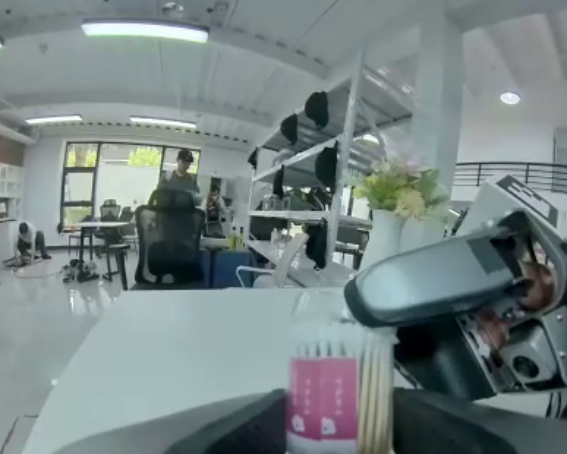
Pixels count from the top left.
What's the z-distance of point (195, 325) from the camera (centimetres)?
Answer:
That's 35.1 cm.
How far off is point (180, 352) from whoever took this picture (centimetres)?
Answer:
It's 27.3 cm away.
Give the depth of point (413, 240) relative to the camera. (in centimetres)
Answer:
Roughly 118.6 cm.
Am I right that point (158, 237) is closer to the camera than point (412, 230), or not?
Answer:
No
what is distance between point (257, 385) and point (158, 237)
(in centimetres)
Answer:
About 160.0 cm, straight-line.
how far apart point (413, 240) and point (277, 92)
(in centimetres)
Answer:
About 309.9 cm apart.
